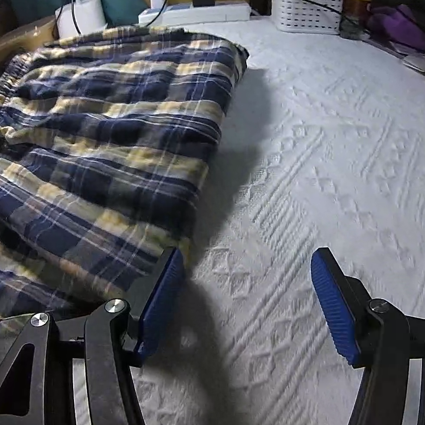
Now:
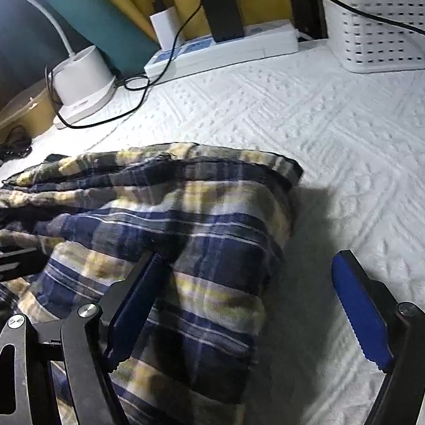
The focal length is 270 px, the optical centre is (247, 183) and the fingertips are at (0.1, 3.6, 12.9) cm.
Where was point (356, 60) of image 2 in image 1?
[287, 24]
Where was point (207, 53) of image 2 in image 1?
[187, 12]
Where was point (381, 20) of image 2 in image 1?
[306, 1]
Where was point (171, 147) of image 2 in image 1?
[184, 28]
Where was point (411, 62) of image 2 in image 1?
[324, 29]
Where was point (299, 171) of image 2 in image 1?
[247, 54]
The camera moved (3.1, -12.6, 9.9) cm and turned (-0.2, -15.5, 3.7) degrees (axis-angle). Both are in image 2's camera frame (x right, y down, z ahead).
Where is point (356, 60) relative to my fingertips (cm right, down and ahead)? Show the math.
In image 1: (287, 24)
Lens distortion: too large to triangulate
Depth by eye ≈ 21.2 cm
Right of the camera ≈ 9.9 cm
Down from the camera ≈ -11.3 cm
From the fingertips = (right, down, depth) - fingertips = (9.9, -11.3, 21.2) - (0.1, 3.6, 12.9) = (9.8, -14.9, 8.3) cm
Is that point where the fingertips would close? no
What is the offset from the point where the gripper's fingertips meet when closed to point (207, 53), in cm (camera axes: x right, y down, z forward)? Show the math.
In image 1: (187, 12)
Lens distortion: too large to triangulate
Depth by eye ≈ 28.2 cm
Right of the camera ≈ -4.7 cm
Down from the camera ≈ -15.0 cm
From the fingertips = (right, down, depth) - fingertips = (-4.7, -15.0, 28.2) - (0.1, 3.6, 12.9) = (-4.8, -18.6, 15.3) cm
Is that point where the fingertips would close? no
